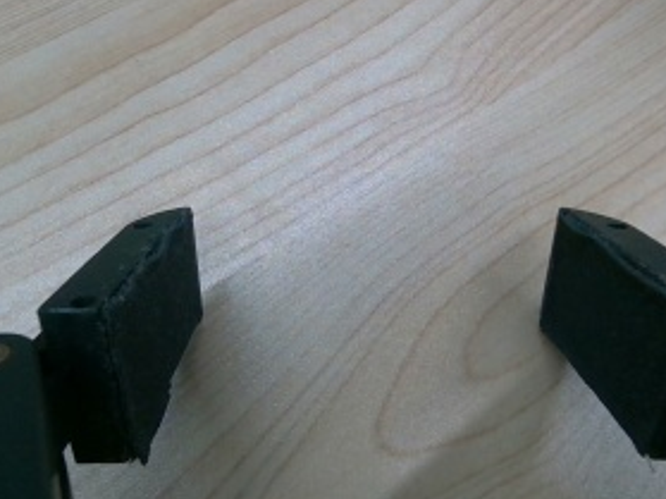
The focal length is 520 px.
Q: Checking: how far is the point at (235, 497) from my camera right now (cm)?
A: 9.3 centimetres
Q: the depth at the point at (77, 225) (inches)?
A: 4.6 inches
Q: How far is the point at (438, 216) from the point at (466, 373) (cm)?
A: 3.6 centimetres
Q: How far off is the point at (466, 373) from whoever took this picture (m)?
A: 0.103 metres
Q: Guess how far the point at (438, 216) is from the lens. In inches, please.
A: 4.6 inches
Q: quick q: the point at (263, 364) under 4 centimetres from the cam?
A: no
